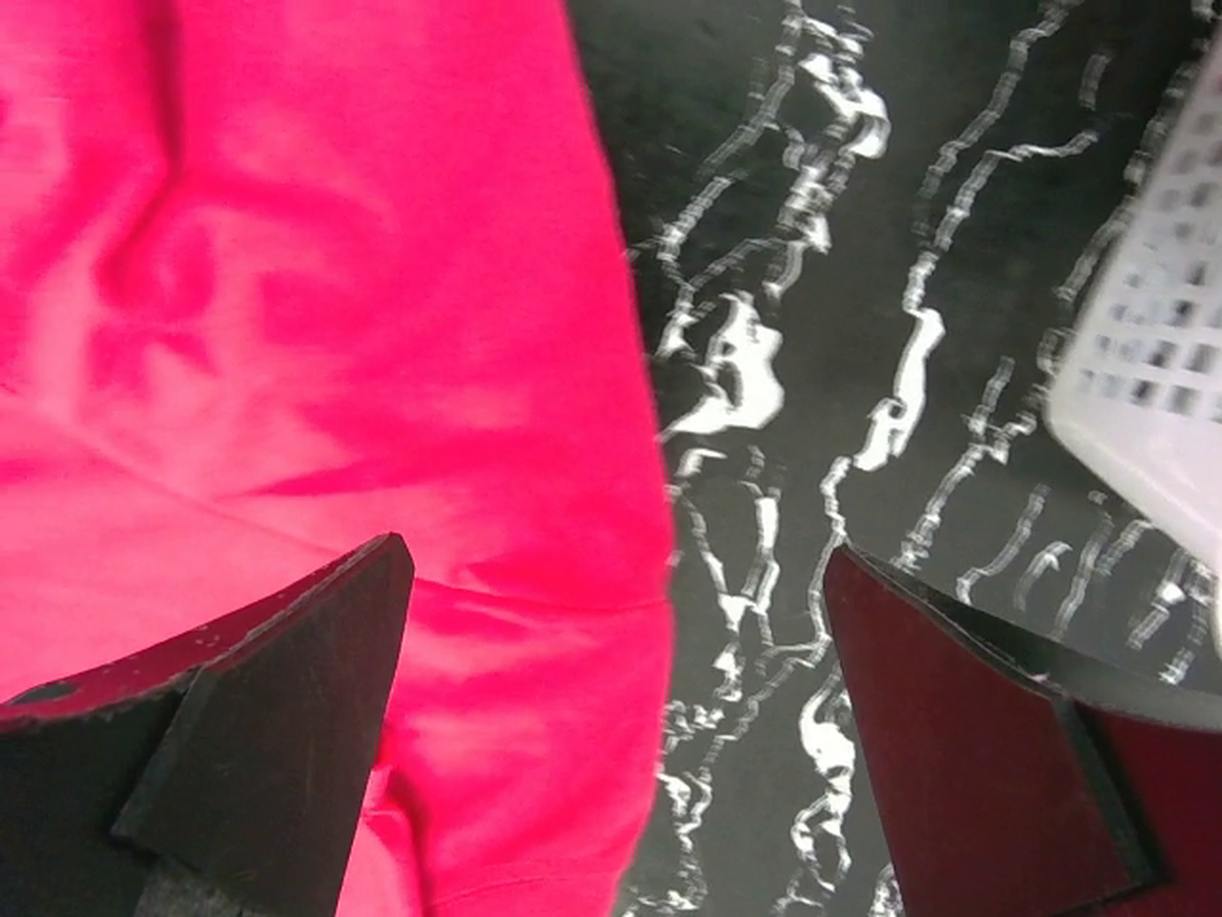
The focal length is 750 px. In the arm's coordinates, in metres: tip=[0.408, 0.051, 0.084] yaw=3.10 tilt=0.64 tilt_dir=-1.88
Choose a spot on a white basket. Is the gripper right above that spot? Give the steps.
White basket: pixel (1135, 400)
Where the gripper would land: (566, 478)
Gap right in the picture ≈ 0.145 m
Gap up in the picture ≈ 0.024 m
Picture right, in the arm's axes = (cos(yaw), sin(yaw)) = (cos(3.10), sin(3.10)) = (-0.999, 0.042)
Picture up, in the arm's axes = (-sin(yaw), cos(yaw)) = (-0.042, -0.999)
Move = gap right * picture right + gap up * picture up = 0.145 * (-0.999, 0.042) + 0.024 * (-0.042, -0.999) = (-0.146, -0.018) m
Goal = tip + move = (0.408, 0.051) + (-0.146, -0.018) = (0.262, 0.033) m
Length of the move = sqrt((-0.146)^2 + (-0.018)^2) = 0.147 m
Lined up (within 0.02 m)? 0.147 >= 0.02, so no
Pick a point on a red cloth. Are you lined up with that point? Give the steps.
Red cloth: pixel (316, 306)
Where the gripper would land: (566, 478)
Gap right in the picture ≈ -0.063 m
Gap up in the picture ≈ 0.048 m
Picture right, in the arm's axes = (cos(yaw), sin(yaw)) = (cos(3.10), sin(3.10)) = (-0.999, 0.042)
Picture up, in the arm's axes = (-sin(yaw), cos(yaw)) = (-0.042, -0.999)
Move = gap right * picture right + gap up * picture up = -0.063 * (-0.999, 0.042) + 0.048 * (-0.042, -0.999) = (0.061, -0.051) m
Goal = tip + move = (0.408, 0.051) + (0.061, -0.051) = (0.469, 0.000) m
Length of the move = sqrt(0.061^2 + (-0.051)^2) = 0.080 m
Lined up (within 0.02 m)? 0.080 >= 0.02, so no
